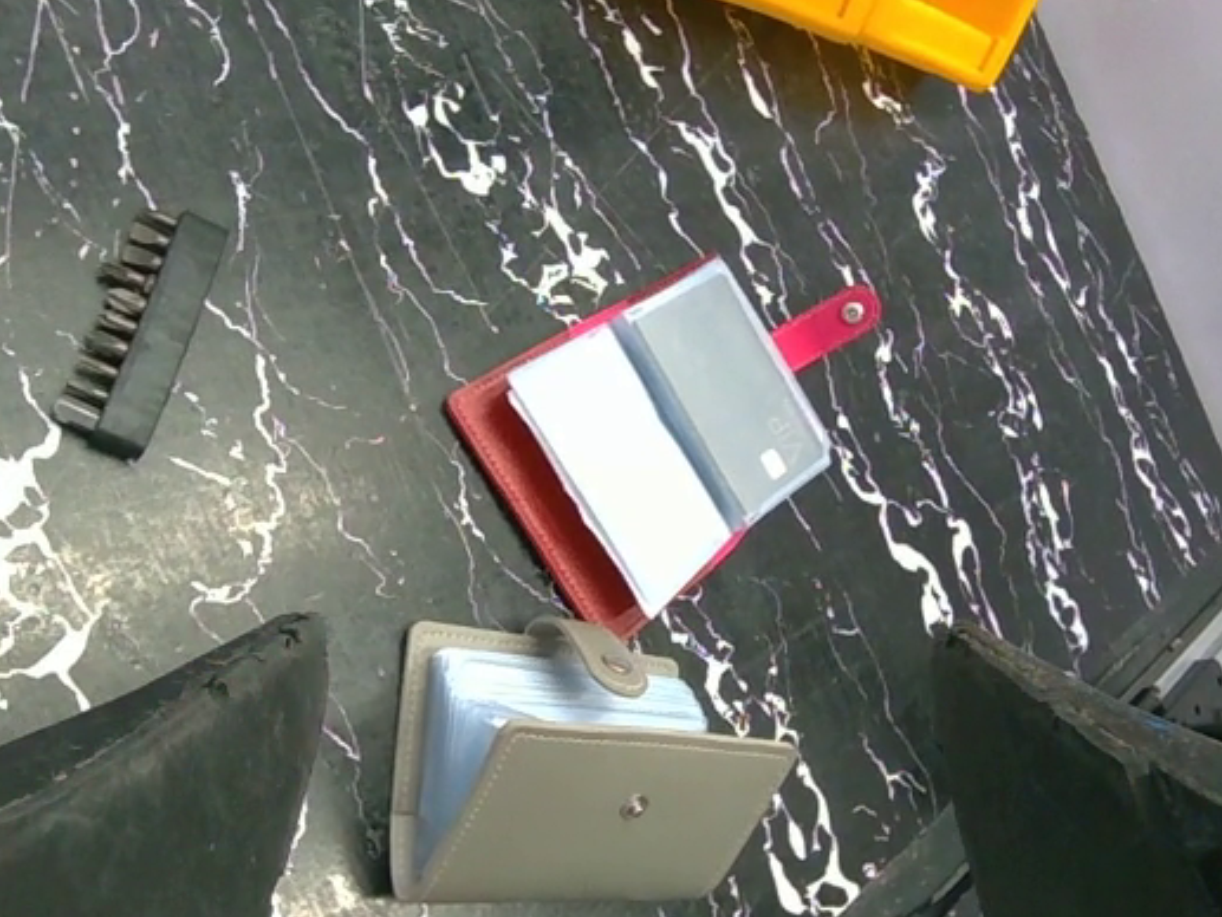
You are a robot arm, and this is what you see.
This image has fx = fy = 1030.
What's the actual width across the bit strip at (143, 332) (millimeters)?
25
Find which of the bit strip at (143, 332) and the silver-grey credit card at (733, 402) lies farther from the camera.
silver-grey credit card
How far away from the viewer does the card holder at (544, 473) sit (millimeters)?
359
